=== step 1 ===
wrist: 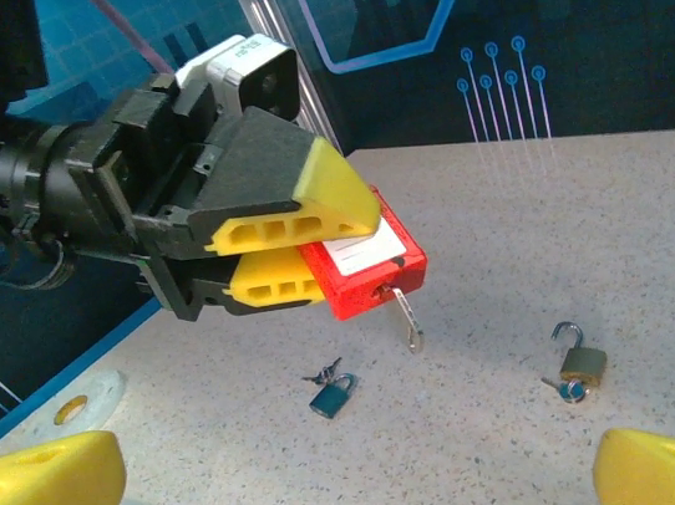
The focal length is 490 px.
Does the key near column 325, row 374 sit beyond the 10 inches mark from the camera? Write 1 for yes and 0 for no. 1
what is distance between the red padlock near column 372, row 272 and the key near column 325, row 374 10.8 inches
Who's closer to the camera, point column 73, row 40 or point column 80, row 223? Point column 80, row 223
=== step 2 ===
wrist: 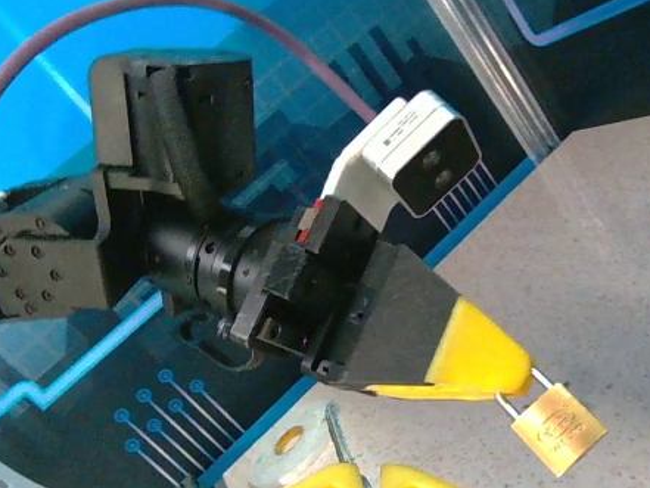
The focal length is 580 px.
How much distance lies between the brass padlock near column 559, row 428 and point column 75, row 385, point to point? 26.5 inches
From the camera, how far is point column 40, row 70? 27.9 inches
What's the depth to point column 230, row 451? 30.9 inches
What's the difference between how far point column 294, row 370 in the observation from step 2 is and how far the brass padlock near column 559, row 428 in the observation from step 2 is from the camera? 24.6 inches
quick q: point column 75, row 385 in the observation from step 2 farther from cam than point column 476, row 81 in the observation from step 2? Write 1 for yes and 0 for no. 0
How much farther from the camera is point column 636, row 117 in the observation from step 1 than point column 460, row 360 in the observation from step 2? 13.5 inches
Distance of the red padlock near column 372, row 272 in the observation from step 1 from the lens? 7.0 inches
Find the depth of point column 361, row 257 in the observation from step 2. 9.4 inches
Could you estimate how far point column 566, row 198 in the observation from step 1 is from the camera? 19.9 inches
